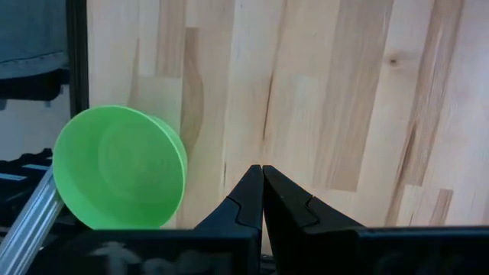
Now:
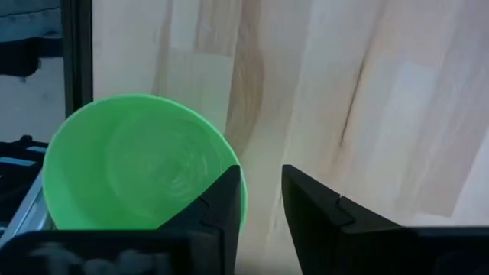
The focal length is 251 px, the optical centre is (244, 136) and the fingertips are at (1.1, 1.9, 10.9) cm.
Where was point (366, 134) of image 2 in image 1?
[281, 130]
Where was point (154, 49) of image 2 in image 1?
[129, 76]
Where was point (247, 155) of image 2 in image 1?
[197, 149]
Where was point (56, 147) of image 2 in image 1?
[60, 149]
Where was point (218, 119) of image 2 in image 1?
[175, 123]
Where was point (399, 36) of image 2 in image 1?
[294, 59]
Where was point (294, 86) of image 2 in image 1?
[225, 97]
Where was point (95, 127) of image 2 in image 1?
[88, 132]
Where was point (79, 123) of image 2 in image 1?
[76, 127]
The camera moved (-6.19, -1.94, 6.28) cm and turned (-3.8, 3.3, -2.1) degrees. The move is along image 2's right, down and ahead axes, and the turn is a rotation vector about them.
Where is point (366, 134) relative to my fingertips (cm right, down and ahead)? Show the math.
Same point in image 1: (281, 130)
Lens distortion: small
Corrected for the turn = (281, 130) rotated by (3.8, -3.3, 2.1) degrees = (267, 114)
Shift in x = 267 - 366 = -99 px
Pixels from centre = 267 - 244 = 23 px
Depth = (focal length * move right - pixels from centre * move ahead) / shift = (251 * (-6.19) - 23 * 6.28) / (-99) = (-1553.69 - 144.44) / (-99) = -1698.13 / (-99) = 17.2 cm
Right of the camera = (x - centre x) * depth / focal length = (366 - 244) * 17.2 / 251 = 8.4 cm
Down from the camera = (y - centre y) * depth / focal length = (134 - 136) * 17.2 / 251 = -0.1 cm
From the fingertips = (right, down, depth) - fingertips = (8.4, -0.1, 17.2) - (1.1, 1.9, 10.9) = (7.3, -2.0, 6.3) cm
Between the fingers? no
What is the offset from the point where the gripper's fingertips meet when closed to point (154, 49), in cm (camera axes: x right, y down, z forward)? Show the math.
Same point in image 1: (129, 76)
Lens distortion: small
Corrected for the turn = (129, 76) rotated by (3.8, -3.3, 2.1) degrees = (111, 51)
Shift in x = 111 - 154 = -43 px
Pixels from centre = 111 - 244 = -133 px
Depth = (focal length * move right - pixels from centre * move ahead) / shift = (251 * (-6.19) - (-133) * 6.28) / (-43) = (-1553.69 - (-835.24)) / (-43) = -718.45 / (-43) = 16.7 cm
Right of the camera = (x - centre x) * depth / focal length = (154 - 244) * 16.7 / 251 = -6.0 cm
Down from the camera = (y - centre y) * depth / focal length = (49 - 136) * 16.7 / 251 = -5.8 cm
From the fingertips = (right, down, depth) - fingertips = (-6.0, -5.8, 16.7) - (1.1, 1.9, 10.9) = (-7.1, -7.7, 5.8) cm
Between the fingers? no
